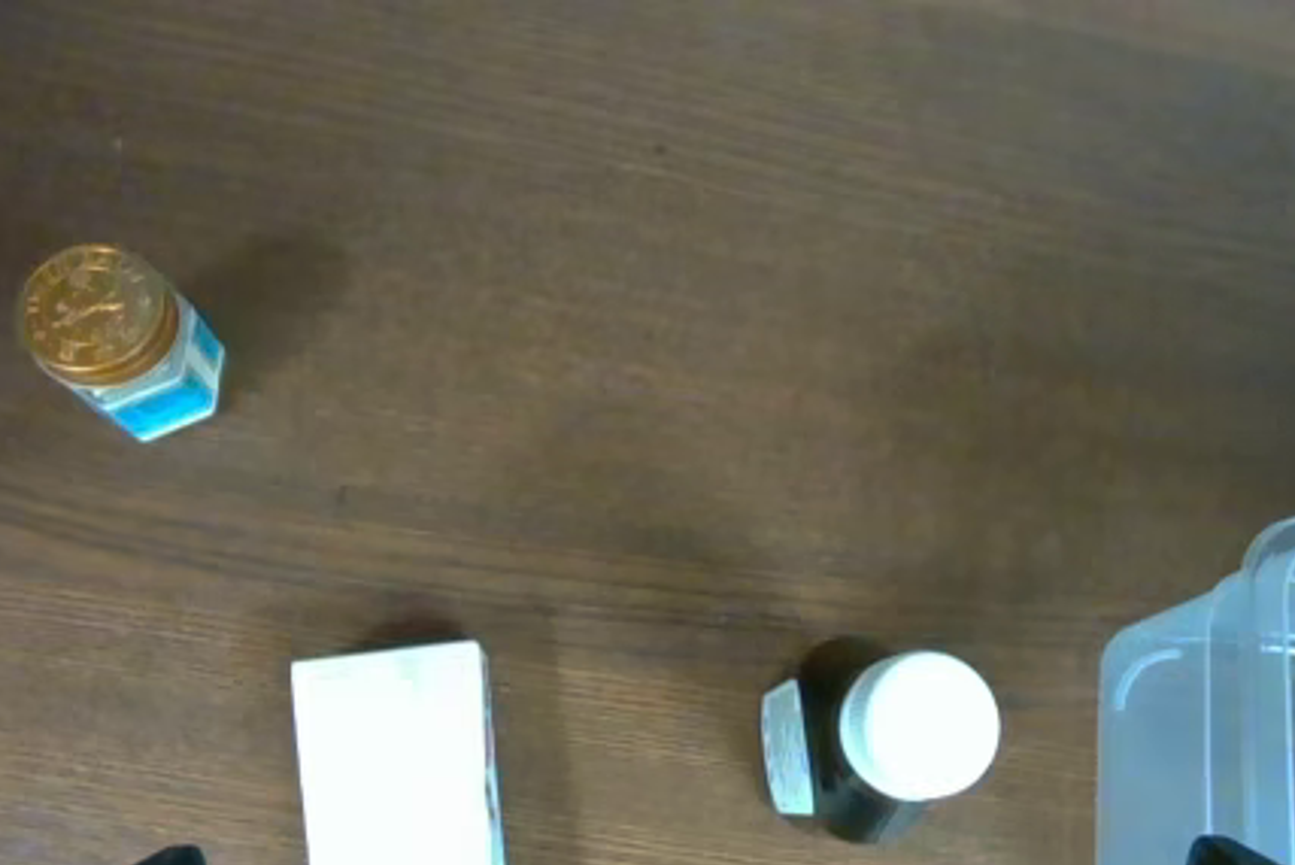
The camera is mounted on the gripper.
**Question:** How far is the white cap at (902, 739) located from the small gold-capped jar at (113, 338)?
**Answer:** 9.1 inches

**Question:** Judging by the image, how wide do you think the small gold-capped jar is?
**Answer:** 1.6 inches

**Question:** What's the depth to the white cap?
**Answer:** 7.9 inches

